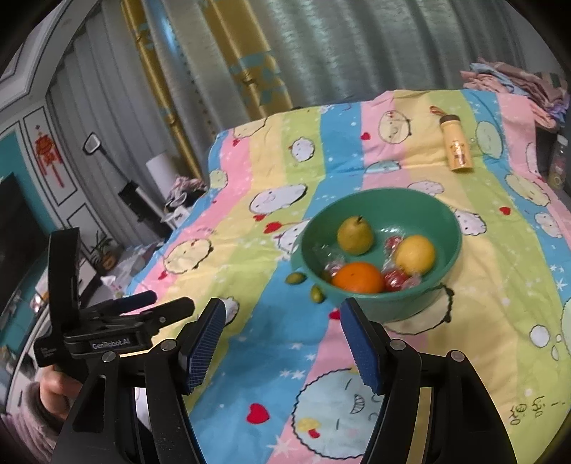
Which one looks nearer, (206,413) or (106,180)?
(206,413)

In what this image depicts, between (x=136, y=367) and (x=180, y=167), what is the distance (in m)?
1.463

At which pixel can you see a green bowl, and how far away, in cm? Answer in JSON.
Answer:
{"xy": [449, 214], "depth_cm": 21.9}

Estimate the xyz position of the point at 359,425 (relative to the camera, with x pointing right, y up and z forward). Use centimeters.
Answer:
(7.1, -17.0, 14.5)

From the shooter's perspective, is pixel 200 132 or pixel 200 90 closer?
pixel 200 90

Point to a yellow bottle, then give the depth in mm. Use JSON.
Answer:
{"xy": [456, 151], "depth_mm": 363}

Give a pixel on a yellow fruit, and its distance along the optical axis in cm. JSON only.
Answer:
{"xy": [415, 253], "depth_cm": 23.2}

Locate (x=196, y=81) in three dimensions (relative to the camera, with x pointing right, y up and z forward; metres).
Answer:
(-0.462, 0.865, 0.869)

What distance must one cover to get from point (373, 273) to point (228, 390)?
22.2 cm

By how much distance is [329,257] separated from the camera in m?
0.318

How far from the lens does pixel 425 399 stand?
0.136m

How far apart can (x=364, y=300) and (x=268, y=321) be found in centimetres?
15.2

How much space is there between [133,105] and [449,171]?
5.694ft

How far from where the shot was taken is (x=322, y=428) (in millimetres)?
154

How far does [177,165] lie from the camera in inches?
49.64

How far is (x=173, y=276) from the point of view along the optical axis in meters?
0.471

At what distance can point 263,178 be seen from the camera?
70.3cm

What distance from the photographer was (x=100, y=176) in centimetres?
143.6

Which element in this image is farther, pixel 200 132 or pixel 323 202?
pixel 200 132

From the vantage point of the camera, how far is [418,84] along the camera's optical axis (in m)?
0.658

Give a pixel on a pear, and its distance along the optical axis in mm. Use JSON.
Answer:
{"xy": [354, 235], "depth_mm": 297}
